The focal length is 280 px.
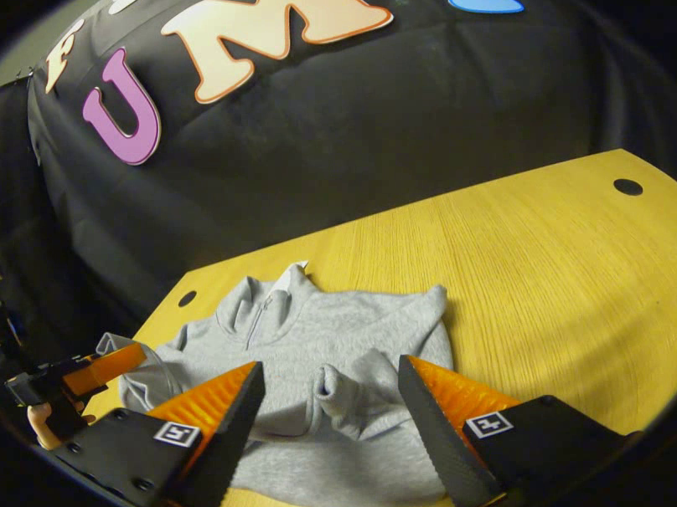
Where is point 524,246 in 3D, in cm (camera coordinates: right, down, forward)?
(22.8, -0.8, 27.3)

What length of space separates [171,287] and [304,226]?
0.515m

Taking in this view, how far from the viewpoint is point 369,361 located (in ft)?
0.682

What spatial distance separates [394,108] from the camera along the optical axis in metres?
0.365

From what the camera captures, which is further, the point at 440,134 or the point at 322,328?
the point at 440,134

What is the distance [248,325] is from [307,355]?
11.2 cm

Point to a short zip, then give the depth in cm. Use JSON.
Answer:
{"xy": [255, 326], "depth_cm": 32.5}

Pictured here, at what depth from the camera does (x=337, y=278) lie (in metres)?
0.379

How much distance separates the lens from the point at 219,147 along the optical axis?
430mm

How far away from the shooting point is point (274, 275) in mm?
454

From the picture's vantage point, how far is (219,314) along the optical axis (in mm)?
363

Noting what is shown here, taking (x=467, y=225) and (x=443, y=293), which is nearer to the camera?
(x=443, y=293)

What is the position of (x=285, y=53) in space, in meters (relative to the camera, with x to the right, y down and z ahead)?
(-0.082, -0.365, 0.311)

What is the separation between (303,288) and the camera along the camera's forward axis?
1.162ft

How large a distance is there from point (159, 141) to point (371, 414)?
61.5 centimetres

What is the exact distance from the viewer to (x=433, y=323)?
22.0 centimetres

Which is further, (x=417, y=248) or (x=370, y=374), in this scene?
(x=417, y=248)

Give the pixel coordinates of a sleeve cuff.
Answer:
(333, 381)

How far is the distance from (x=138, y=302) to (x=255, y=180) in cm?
70.0
